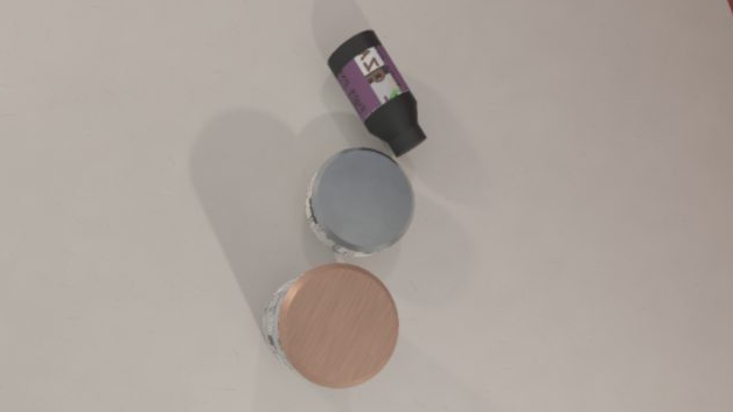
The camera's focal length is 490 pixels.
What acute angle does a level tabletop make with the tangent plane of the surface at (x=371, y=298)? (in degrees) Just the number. 0
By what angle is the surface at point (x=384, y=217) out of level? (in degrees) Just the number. 0
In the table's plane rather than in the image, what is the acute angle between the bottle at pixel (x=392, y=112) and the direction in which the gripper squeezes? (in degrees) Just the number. 58
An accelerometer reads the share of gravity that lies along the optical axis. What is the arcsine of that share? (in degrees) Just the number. 68
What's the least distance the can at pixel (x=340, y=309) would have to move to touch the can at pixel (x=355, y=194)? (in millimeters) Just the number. 25
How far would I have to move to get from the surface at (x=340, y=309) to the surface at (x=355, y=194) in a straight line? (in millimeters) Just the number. 122
